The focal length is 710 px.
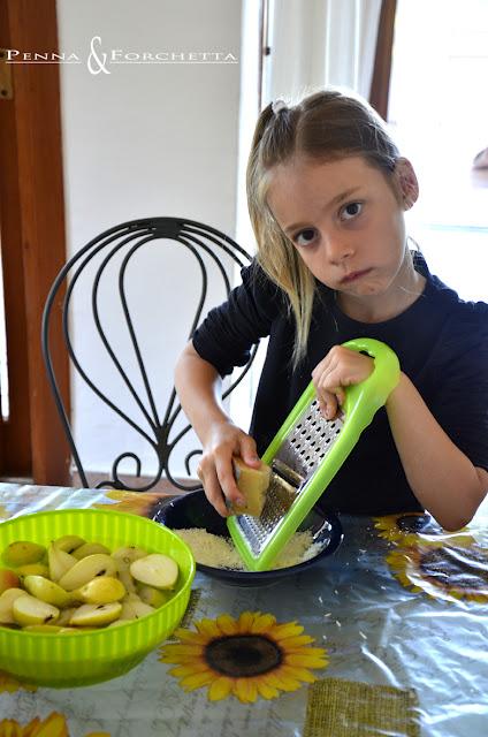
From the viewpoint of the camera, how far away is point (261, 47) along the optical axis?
1.83 meters

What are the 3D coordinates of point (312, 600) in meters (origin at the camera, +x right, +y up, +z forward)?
(0.07, -0.23, 0.69)

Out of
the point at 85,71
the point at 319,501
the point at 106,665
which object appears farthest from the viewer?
the point at 85,71

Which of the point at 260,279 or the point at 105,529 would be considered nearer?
the point at 105,529

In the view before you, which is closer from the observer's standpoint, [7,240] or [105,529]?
[105,529]

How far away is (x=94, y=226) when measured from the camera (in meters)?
1.94

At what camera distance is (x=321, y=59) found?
5.51ft

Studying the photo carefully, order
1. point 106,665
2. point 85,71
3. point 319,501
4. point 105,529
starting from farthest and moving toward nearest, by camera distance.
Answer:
point 85,71 → point 319,501 → point 105,529 → point 106,665

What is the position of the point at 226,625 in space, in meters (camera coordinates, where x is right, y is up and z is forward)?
(-0.02, -0.24, 0.65)

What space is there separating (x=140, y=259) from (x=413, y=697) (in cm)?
152

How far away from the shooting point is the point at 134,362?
6.61 feet

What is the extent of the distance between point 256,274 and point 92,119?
100cm

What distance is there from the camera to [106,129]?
1.86 meters

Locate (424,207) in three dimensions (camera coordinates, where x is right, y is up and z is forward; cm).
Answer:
(52, 46, 205)

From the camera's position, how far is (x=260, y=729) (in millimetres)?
533

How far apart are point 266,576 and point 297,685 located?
0.11 meters

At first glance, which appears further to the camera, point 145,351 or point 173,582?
point 145,351

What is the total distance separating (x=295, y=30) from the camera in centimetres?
167

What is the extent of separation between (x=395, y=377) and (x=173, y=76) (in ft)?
4.48

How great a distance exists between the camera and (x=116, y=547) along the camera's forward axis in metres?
0.69

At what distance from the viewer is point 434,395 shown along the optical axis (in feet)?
3.22

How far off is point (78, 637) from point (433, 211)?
1821 mm

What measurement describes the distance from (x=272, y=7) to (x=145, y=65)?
34cm
